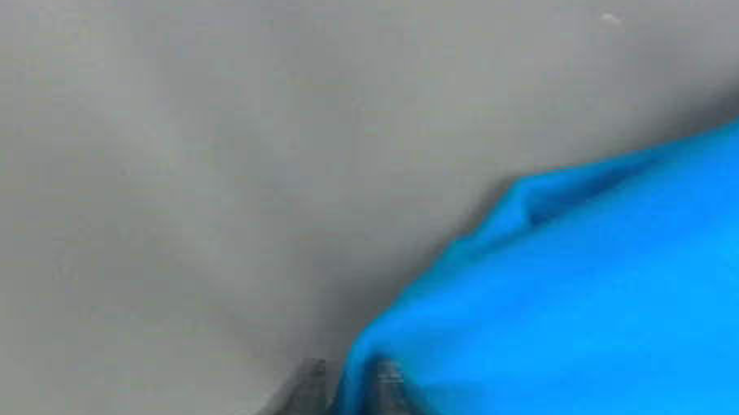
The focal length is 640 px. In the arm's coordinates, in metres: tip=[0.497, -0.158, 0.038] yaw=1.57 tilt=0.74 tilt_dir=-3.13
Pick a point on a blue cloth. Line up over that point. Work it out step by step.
Blue cloth: at (640, 332)
Where the gripper would land: (351, 372)
Gap right in the image ≈ 0.068 m
Gap up in the image ≈ 0.009 m
Image right, in the arm's axes = (cos(yaw), sin(yaw)) = (cos(1.57), sin(1.57)) = (0.001, 1.000)
Image up, in the arm's axes = (-sin(yaw), cos(yaw)) = (-1.000, 0.001)
Move = gap right · image right + gap up · image up = 0.068 · (0.001, 1.000) + 0.009 · (-1.000, 0.001) = (-0.009, 0.068) m
Goal = tip + move = (0.497, -0.158) + (-0.009, 0.068) = (0.488, -0.090) m
Distance to move = √((-0.009)² + 0.068²) = 0.069 m
Lined up before moving (within 0.02 m)? 0.069 ≥ 0.02, so no
